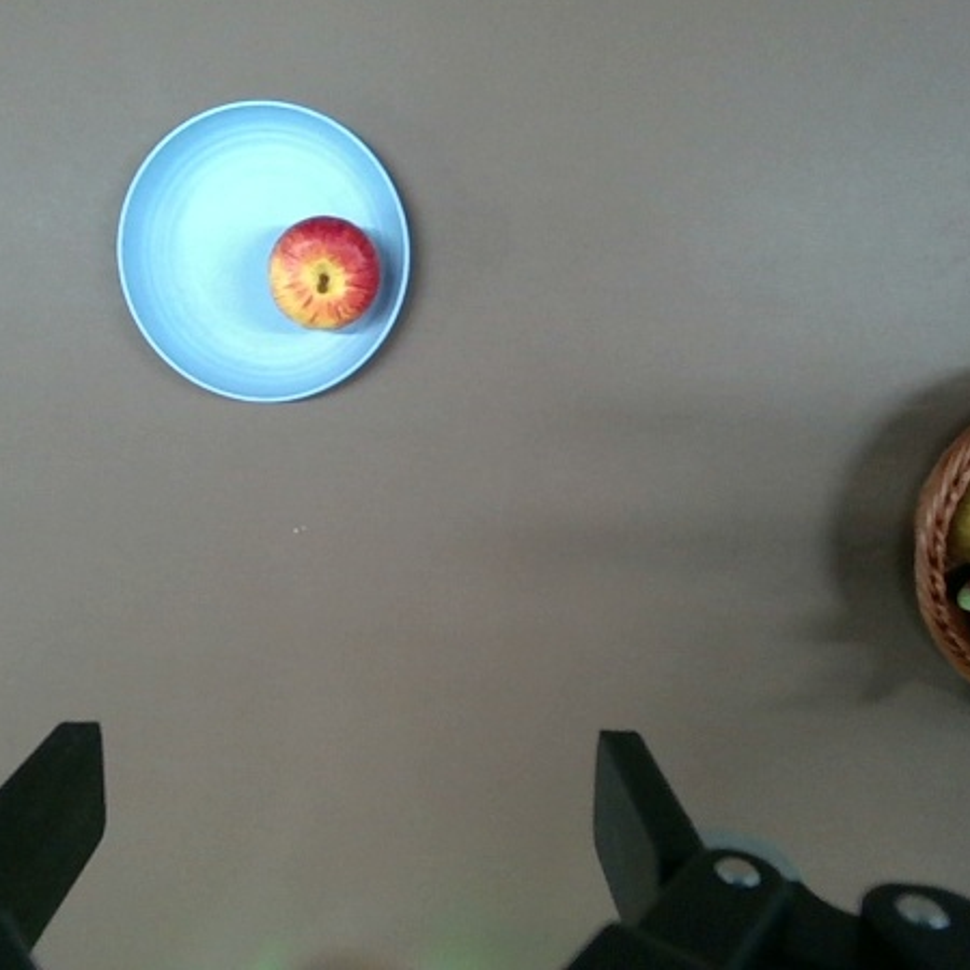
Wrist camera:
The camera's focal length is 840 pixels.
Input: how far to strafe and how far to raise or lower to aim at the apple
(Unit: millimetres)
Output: 41 to the left, then 151 up
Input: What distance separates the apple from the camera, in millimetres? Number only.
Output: 521
